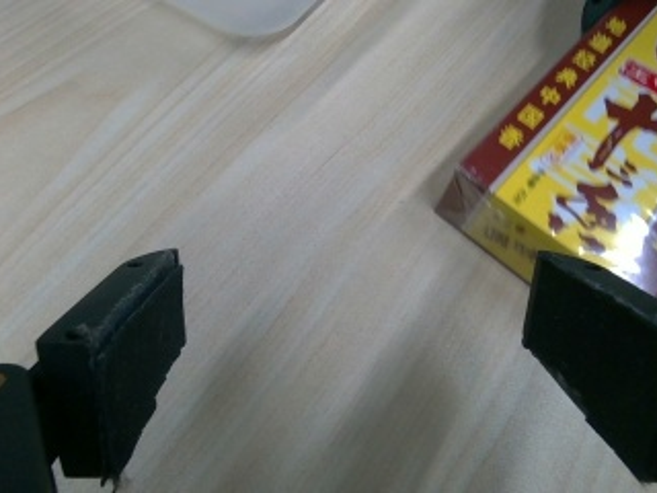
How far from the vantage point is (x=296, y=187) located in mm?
145

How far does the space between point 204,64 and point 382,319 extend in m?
0.11

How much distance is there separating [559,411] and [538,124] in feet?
0.27

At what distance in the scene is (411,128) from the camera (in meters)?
0.16

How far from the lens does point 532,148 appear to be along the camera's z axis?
127 mm

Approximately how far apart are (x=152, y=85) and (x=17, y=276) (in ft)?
0.26

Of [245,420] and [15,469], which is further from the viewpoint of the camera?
[245,420]

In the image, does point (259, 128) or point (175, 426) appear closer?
point (175, 426)

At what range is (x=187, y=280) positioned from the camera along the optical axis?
13.0 cm

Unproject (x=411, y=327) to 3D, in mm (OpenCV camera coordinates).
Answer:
(24, 23, 129)

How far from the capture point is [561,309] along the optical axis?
0.09 metres

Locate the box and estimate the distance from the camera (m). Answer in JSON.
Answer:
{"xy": [602, 155], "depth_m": 0.127}

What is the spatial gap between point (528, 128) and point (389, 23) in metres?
0.08

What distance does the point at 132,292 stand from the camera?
7.4cm

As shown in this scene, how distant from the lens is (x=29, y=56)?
16.0 cm

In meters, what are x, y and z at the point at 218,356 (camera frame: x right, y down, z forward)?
(-0.030, 0.030, 0.122)

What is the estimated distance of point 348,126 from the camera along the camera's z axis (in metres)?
0.16
